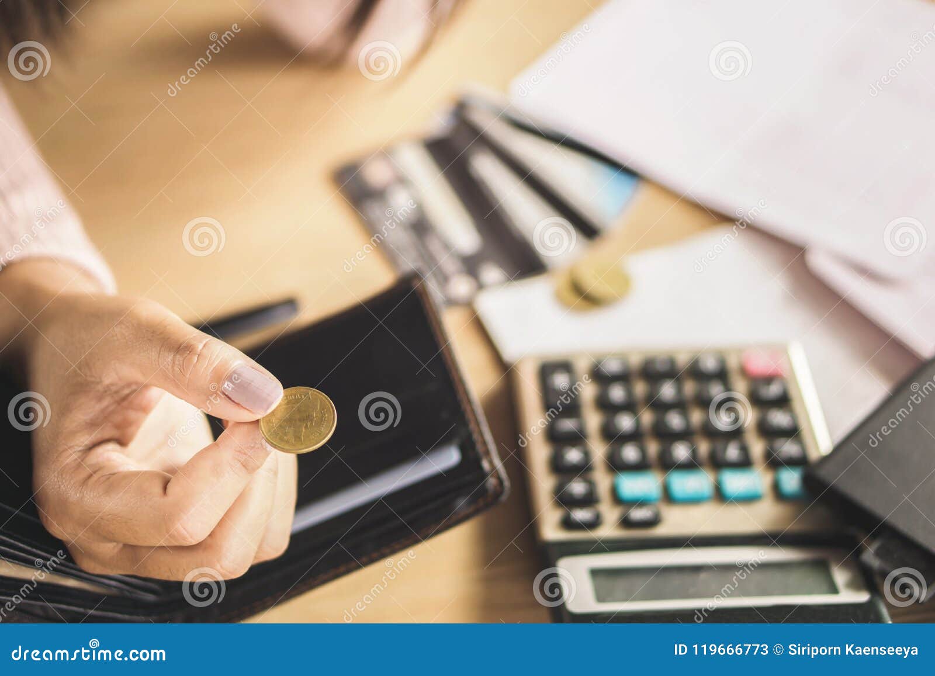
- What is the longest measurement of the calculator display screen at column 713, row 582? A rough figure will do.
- 7 centimeters
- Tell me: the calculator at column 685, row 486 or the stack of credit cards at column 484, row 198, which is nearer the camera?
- the calculator
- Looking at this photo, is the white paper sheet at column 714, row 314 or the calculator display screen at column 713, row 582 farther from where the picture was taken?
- the white paper sheet
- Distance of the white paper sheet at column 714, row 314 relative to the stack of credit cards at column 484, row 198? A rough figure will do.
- 10 centimeters
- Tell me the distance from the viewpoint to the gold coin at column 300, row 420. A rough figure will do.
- 25 centimeters
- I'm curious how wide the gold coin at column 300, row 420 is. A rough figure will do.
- 2 centimeters
